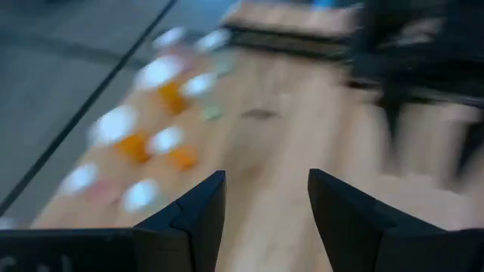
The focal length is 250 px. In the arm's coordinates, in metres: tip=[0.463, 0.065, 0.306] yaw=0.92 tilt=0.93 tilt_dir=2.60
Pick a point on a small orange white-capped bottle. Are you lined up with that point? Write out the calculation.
Small orange white-capped bottle: pixel (113, 132)
Where the gripper would land if it went straight down: (281, 262)
Error right in the picture ≈ -0.169 m
Error up in the picture ≈ 0.106 m
Picture right, in the arm's axes = (cos(yaw), sin(yaw)) = (cos(0.92), sin(0.92)) = (0.606, 0.796)
Picture up, in the arm's axes = (-sin(yaw), cos(yaw)) = (-0.796, 0.606)
Move = error right × picture right + error up × picture up = -0.169 × (0.606, 0.796) + 0.106 × (-0.796, 0.606) = (-0.187, -0.070) m
Target = tip + move = (0.463, 0.065) + (-0.187, -0.070) = (0.276, -0.005) m
Distance to move = √((-0.187)² + (-0.070)²) = 0.200 m
Lined up (within 0.02 m)? 0.200 ≥ 0.02, so no
